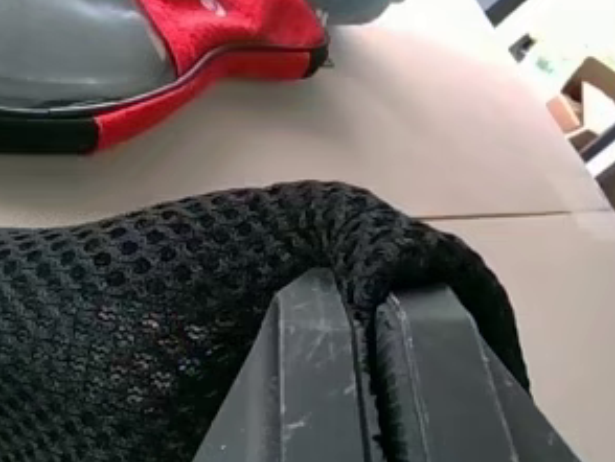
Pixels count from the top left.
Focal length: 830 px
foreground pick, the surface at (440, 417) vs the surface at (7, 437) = The surface at (440, 417)
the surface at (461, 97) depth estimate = 54.0 centimeters
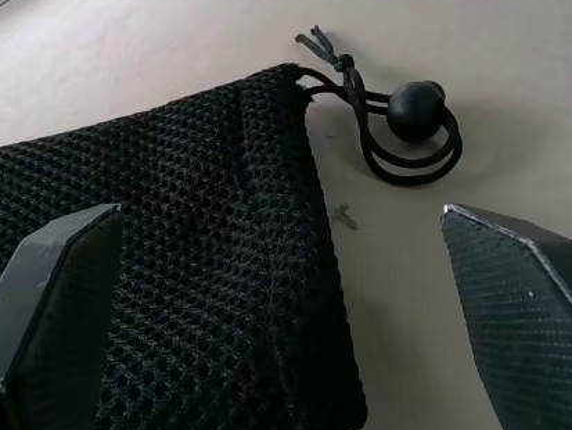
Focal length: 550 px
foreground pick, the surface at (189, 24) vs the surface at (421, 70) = The surface at (421, 70)
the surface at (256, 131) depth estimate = 15.4 centimeters
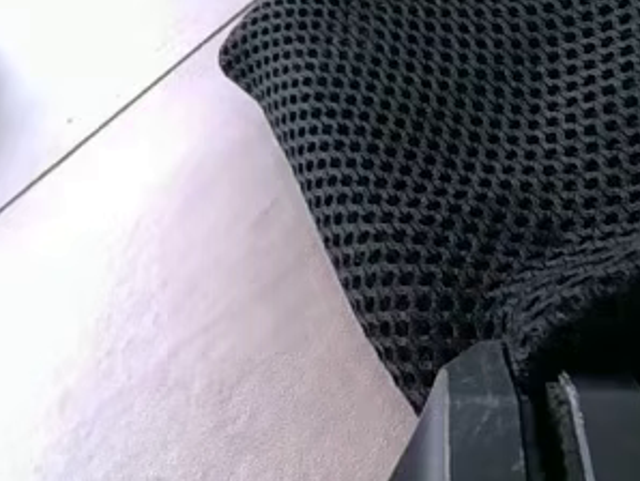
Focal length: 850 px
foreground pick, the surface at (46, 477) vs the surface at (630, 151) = The surface at (630, 151)
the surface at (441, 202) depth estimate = 13.8 centimeters
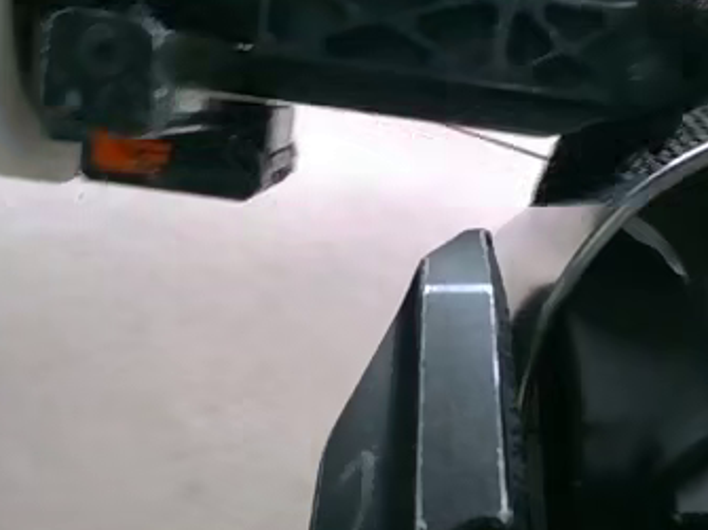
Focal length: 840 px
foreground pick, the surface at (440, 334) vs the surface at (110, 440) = The surface at (440, 334)
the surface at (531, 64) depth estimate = 12.1 centimeters
